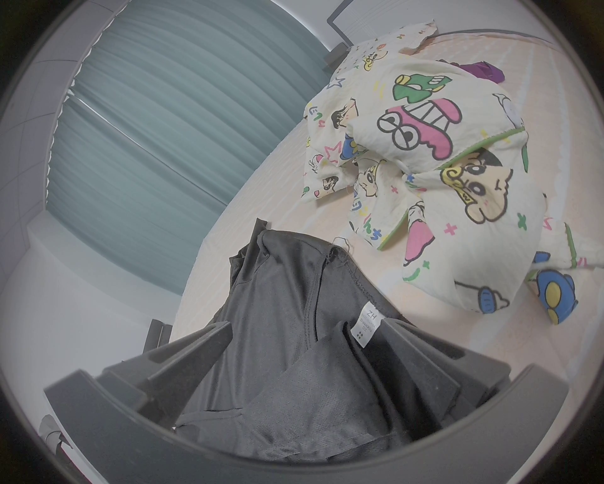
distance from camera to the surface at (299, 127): 31.4 in
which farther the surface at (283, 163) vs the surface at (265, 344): the surface at (283, 163)
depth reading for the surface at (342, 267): 6.3 in
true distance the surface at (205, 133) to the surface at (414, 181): 60.7 in
